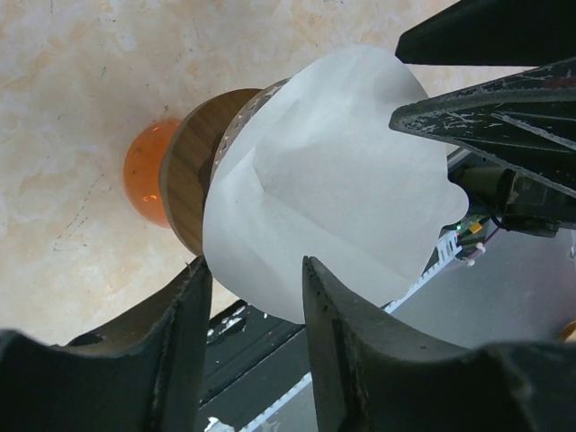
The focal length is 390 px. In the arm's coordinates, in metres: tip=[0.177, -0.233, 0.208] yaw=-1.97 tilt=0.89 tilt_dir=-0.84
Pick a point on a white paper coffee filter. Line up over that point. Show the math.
White paper coffee filter: at (333, 191)
Spot straight below the gripper: (256, 266)
Offset right in the image: about 0.029 m
Offset up in the image: about 0.030 m
Image right, in the arm's axes = (cos(yaw), sin(yaw)) = (cos(-1.97), sin(-1.97)) = (-0.389, -0.921)
Image up, in the arm's axes = (-sin(yaw), cos(yaw)) = (0.921, -0.389)
Move = offset right * image right + offset up * image up = 0.029 * (-0.389, -0.921) + 0.030 * (0.921, -0.389) = (0.016, -0.038) m
New position = tip + move = (0.177, -0.233) + (0.016, -0.038) = (0.193, -0.271) m
Distance to move = sqrt(0.016^2 + (-0.038)^2) = 0.041 m
Lined up before the move (within 0.02 m)? 0.041 >= 0.02, so no
